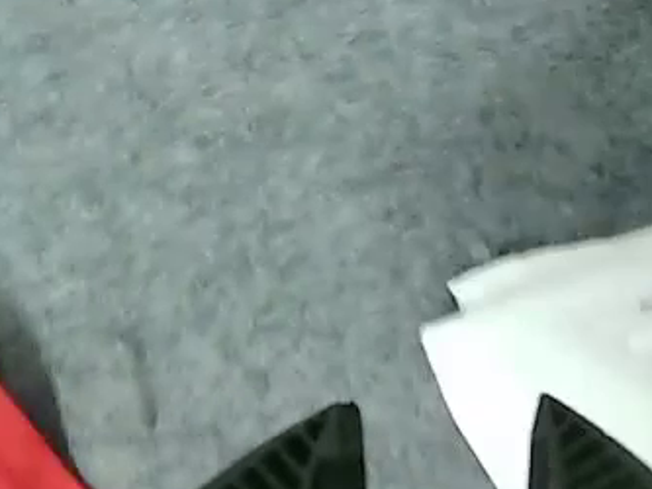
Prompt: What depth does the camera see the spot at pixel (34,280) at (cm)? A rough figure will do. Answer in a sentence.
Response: Looking through the camera, the spot at pixel (34,280) is about 25 centimetres away.

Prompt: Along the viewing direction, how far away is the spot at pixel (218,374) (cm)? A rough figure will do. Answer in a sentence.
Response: Seen from the camera, the spot at pixel (218,374) lies at a depth of 23 centimetres.

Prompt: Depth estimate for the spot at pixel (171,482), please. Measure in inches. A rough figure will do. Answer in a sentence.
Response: The spot at pixel (171,482) sits 9 inches from the camera.

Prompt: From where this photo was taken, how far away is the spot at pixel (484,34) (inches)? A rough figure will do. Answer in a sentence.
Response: The camera sees the spot at pixel (484,34) at a depth of 9 inches.

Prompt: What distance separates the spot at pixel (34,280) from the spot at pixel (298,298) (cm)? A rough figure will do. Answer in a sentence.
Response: As the crow flies, the spot at pixel (34,280) to the spot at pixel (298,298) is 7 centimetres.

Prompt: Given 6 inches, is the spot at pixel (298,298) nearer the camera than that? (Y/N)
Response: N

